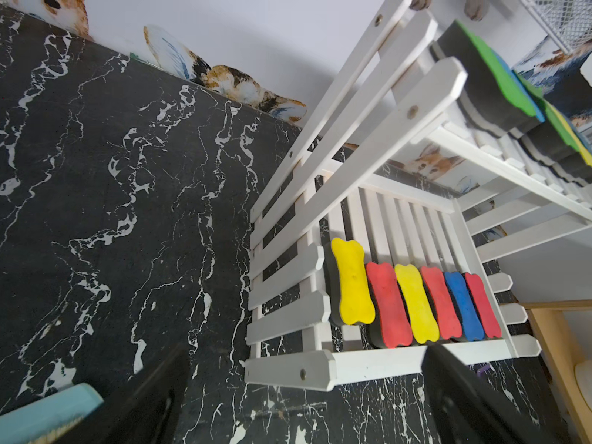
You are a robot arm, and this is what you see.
Operator: Depth to the spot at pixel column 413, row 301, please. Give it in centimeters. Number only.
Robot: 23.5
Operator: Need to know the nearer one: the spot at pixel column 412, row 275 or the spot at pixel column 211, row 253.
Robot: spot at pixel column 412, row 275
Operator: Who's farther from the camera here, the spot at pixel column 159, row 298 or the spot at pixel column 530, row 305?
Robot: spot at pixel column 530, row 305
Operator: Can you estimate how far the spot at pixel column 412, row 275 is from the spot at pixel column 530, row 305? Give it in centimeters. Number only.
Robot: 45.7
Operator: Tell me if the spot at pixel column 250, row 348 is nearer to the camera than 20cm.
Robot: No.
Operator: distance from camera to the spot at pixel column 22, row 159? Give it in centimeters. Number only.
Robot: 27.7
